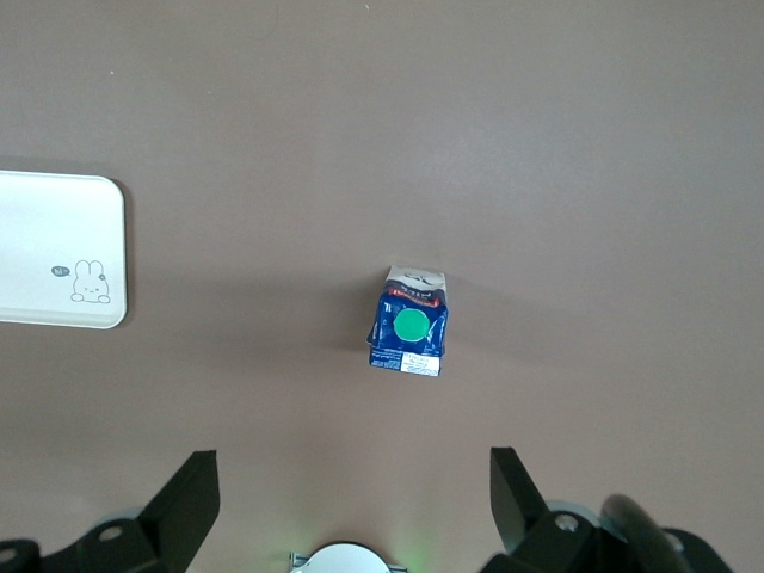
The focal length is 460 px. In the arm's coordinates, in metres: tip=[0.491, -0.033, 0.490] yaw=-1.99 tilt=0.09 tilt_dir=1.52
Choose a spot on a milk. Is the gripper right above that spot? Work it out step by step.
Milk: pixel (408, 328)
Going straight down, the gripper lands at: (395, 302)
Offset right in the image ≈ 0.014 m
Offset up in the image ≈ -0.023 m
Image right, in the arm's axes = (cos(yaw), sin(yaw)) = (cos(-1.99), sin(-1.99)) = (-0.407, -0.913)
Image up, in the arm's axes = (-sin(yaw), cos(yaw)) = (0.913, -0.407)
Move = offset right × image right + offset up × image up = 0.014 × (-0.407, -0.913) + (-0.023) × (0.913, -0.407) = (-0.027, -0.003) m
New position = tip + move = (0.491, -0.033) + (-0.027, -0.003) = (0.464, -0.036) m
Length of the move = √((-0.027)² + (-0.003)²) = 0.027 m
Lined up (within 0.02 m)? 0.027 ≥ 0.02, so no
